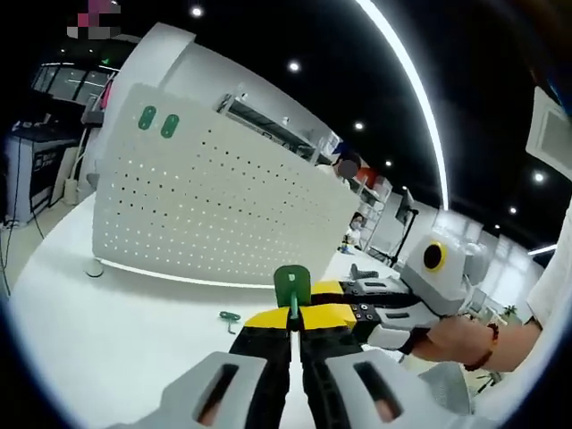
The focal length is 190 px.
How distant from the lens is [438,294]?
0.117m

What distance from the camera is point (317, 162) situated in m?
3.321

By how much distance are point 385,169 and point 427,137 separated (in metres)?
2.269

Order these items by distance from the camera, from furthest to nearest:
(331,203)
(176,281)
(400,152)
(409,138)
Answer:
(400,152) > (409,138) > (331,203) > (176,281)

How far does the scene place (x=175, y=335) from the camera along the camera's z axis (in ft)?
0.756

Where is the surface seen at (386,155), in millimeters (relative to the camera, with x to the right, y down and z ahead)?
(2295, -1534, 3942)

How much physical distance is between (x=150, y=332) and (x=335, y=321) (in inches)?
12.27

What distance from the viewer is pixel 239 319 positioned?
355mm

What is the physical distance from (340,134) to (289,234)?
3949mm

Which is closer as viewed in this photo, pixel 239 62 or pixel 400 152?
pixel 239 62

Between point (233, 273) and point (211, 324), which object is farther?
point (233, 273)

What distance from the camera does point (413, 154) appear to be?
322.8 cm

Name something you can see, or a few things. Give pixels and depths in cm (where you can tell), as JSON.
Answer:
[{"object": "white perforated mounting plate", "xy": [214, 210], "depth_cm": 37.2}, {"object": "white table", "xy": [107, 322]}, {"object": "small loose green hook", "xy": [230, 316], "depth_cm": 33.6}]

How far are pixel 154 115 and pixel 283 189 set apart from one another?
0.333m

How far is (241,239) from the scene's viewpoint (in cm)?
43.5

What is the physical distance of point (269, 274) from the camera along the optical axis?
1.728 feet

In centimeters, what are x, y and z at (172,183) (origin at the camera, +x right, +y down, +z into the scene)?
(-22.5, -6.7, 30.3)

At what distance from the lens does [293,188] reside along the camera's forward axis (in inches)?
18.22
